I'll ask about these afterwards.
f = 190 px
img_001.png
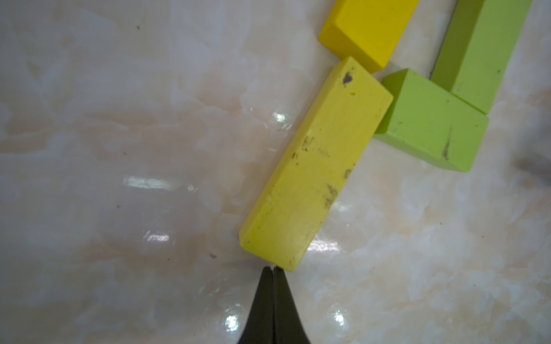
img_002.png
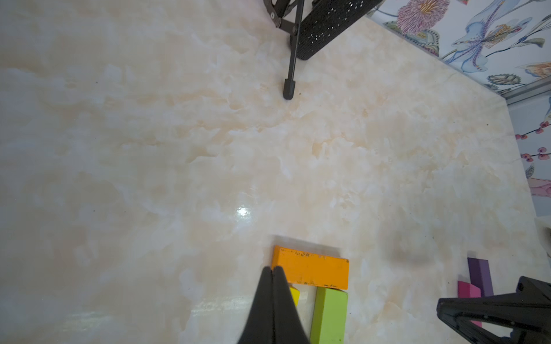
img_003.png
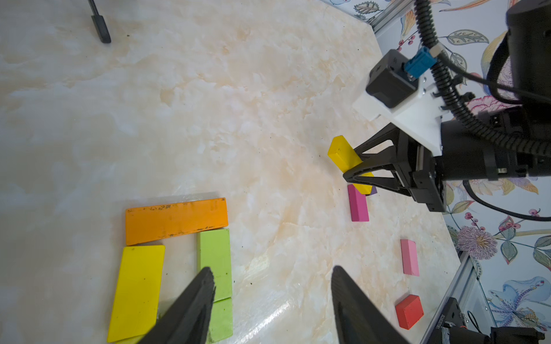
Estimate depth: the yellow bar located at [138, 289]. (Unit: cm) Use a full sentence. The z-distance from the camera to the yellow bar located at [138, 289] is 15.4 cm.
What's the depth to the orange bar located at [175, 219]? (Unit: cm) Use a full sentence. The range from the camera to the orange bar located at [175, 219] is 17.9 cm.
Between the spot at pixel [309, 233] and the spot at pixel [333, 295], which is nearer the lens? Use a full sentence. Between the spot at pixel [333, 295] and the spot at pixel [309, 233], the one closer to the camera is the spot at pixel [333, 295].
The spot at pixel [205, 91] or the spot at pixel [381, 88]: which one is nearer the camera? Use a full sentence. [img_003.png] Looking at the spot at pixel [205, 91] and the spot at pixel [381, 88], what sits nearer the lens is the spot at pixel [381, 88].
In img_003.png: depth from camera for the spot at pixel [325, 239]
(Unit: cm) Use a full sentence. The estimated depth of the spot at pixel [325, 239] from the camera is 29.3 cm.
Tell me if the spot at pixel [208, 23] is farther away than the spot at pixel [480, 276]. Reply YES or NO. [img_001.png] NO
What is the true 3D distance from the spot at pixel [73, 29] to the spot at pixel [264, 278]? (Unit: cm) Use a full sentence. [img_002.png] distance from the spot at pixel [73, 29] to the spot at pixel [264, 278] is roughly 24.6 cm
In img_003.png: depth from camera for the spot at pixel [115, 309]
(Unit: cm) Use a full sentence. The distance between the lens and the spot at pixel [115, 309] is 14.4 cm.
